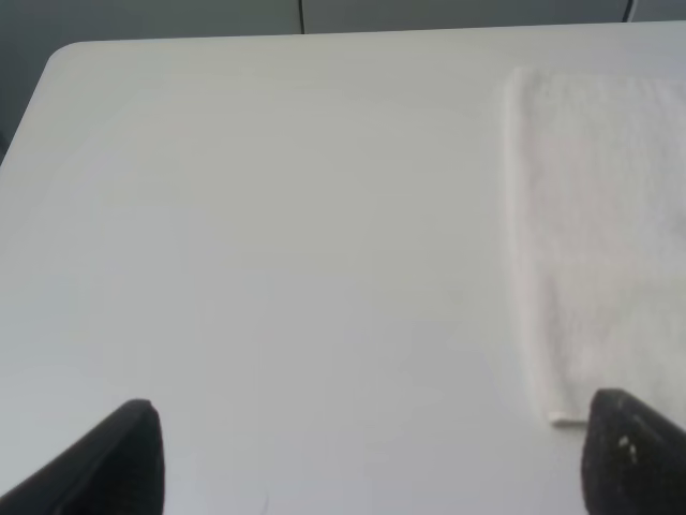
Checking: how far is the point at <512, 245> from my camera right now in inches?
about 18.8 inches
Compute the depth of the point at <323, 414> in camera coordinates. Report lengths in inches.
about 15.6 inches
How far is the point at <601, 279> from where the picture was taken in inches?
about 18.0 inches
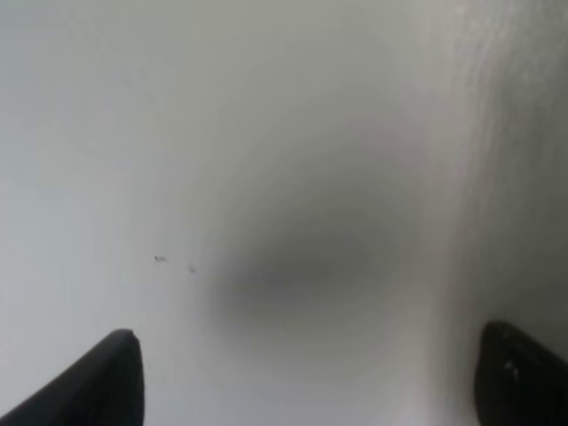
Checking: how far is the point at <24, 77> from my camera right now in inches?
about 5.7 inches
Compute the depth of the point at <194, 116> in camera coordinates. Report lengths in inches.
about 5.6 inches
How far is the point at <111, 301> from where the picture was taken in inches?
about 6.0 inches
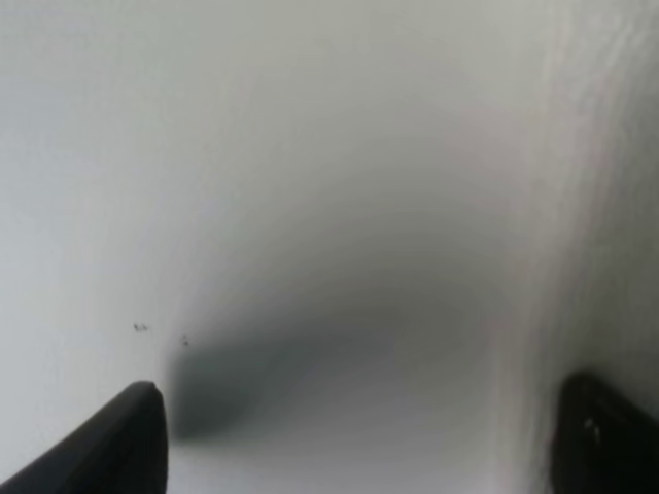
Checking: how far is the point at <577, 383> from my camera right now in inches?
about 4.2 inches
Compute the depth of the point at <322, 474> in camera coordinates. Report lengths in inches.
about 5.0 inches
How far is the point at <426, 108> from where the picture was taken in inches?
about 4.3 inches
